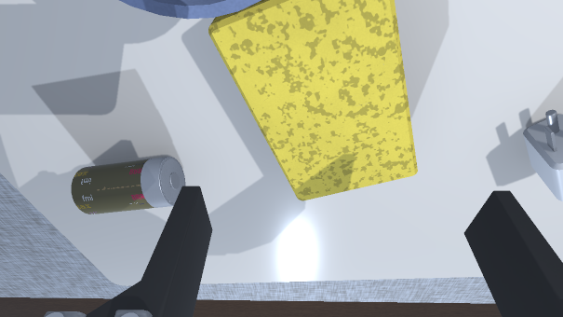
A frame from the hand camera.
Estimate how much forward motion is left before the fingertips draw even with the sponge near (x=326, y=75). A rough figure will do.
62 mm forward.
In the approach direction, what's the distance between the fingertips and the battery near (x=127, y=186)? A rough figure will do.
Around 68 mm forward.
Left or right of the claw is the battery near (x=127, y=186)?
The answer is left.
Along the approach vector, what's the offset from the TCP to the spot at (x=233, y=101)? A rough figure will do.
Around 97 mm to go.
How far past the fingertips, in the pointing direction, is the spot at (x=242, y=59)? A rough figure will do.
63 mm more.
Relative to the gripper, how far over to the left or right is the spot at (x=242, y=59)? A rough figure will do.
38 mm left or so.
